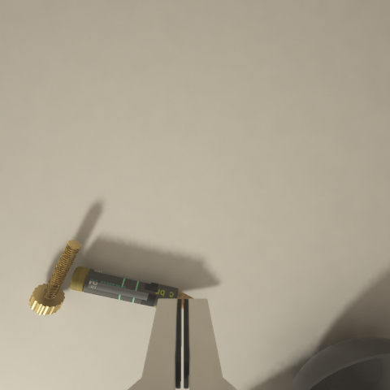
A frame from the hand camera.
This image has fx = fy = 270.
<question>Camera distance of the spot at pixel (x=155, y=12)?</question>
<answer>163 mm</answer>
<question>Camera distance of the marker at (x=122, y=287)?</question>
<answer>206 mm</answer>
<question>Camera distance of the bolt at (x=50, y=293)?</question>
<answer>206 mm</answer>
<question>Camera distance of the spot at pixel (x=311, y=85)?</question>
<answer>179 mm</answer>
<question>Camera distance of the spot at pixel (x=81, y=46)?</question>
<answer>167 mm</answer>
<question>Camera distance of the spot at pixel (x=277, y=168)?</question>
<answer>196 mm</answer>
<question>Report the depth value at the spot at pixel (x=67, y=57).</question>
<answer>169 mm</answer>
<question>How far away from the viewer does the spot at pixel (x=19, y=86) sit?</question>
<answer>173 mm</answer>
